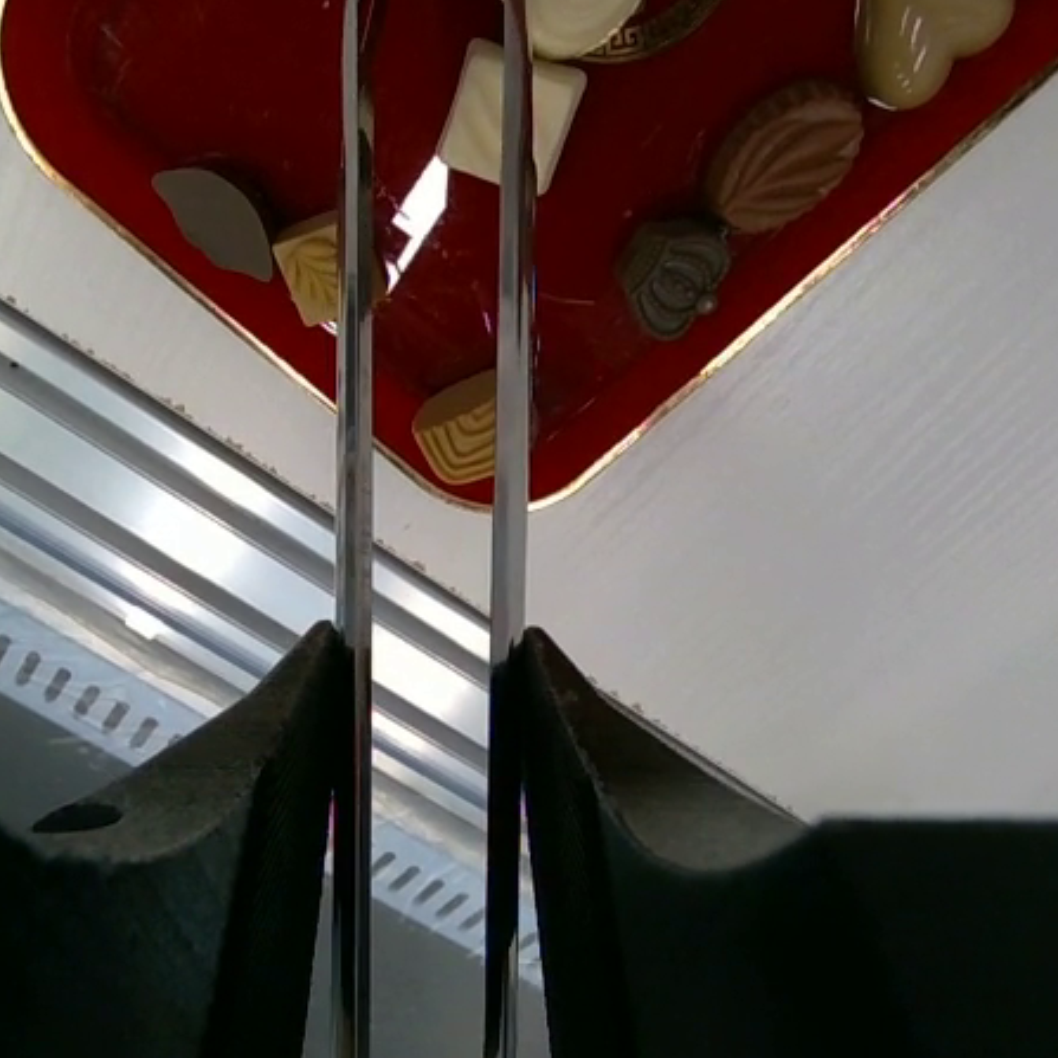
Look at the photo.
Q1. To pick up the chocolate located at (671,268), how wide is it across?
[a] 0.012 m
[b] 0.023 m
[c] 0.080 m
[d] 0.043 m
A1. b

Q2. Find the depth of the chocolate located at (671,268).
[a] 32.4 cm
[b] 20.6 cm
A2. b

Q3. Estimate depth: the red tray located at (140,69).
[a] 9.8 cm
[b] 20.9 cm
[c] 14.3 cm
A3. b

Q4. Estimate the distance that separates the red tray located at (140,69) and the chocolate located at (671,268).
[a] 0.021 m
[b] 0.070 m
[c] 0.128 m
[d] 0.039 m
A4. c

